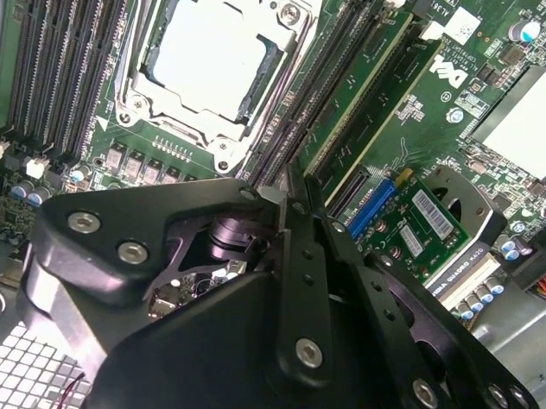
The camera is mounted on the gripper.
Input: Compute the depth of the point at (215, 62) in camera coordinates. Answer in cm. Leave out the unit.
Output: 15.6
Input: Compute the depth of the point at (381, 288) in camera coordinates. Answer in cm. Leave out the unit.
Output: 9.8
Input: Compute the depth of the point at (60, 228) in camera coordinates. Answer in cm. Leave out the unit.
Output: 6.8
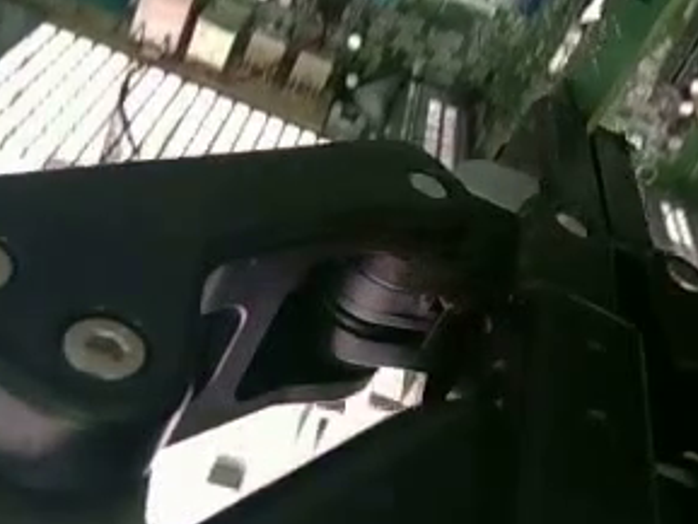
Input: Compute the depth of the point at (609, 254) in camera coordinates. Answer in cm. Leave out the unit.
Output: 11.9
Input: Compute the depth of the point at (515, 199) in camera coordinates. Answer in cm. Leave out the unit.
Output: 13.2
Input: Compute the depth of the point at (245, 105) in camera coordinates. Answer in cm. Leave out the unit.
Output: 34.5
